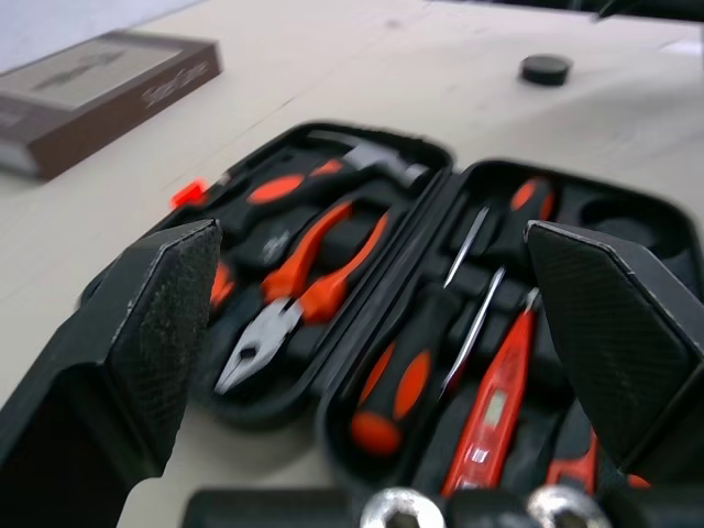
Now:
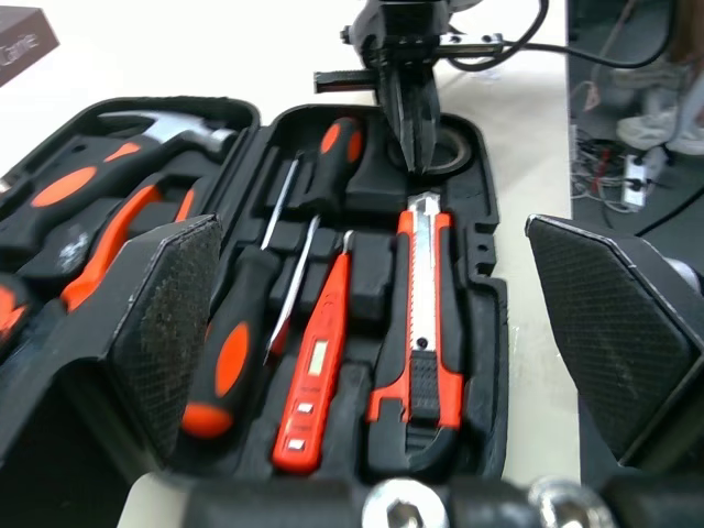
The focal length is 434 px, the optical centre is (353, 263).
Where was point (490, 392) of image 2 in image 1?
hidden
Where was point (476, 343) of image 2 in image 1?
hidden
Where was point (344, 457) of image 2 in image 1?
hidden
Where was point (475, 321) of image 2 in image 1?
hidden
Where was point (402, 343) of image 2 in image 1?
hidden
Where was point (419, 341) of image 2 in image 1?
hidden
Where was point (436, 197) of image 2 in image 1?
hidden
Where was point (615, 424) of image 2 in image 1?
on the gripper
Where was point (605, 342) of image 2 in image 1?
on the gripper
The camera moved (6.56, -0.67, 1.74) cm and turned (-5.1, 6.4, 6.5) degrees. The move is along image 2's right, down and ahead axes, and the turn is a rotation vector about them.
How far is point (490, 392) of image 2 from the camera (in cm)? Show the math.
Match in image 1: hidden, so can't triangulate
Depth by eye ~ 18.3 cm
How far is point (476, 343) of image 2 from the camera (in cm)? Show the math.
Match in image 1: hidden, so can't triangulate
Depth by eye ~ 19.8 cm
